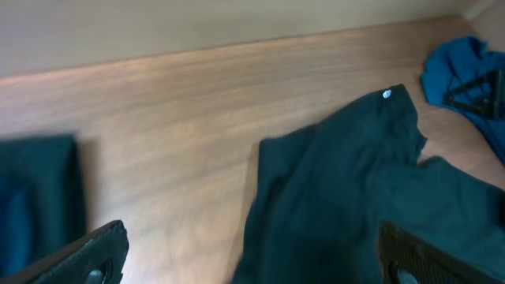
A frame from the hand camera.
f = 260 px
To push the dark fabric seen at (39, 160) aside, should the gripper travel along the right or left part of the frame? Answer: left
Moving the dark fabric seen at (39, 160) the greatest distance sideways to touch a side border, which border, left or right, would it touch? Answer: right
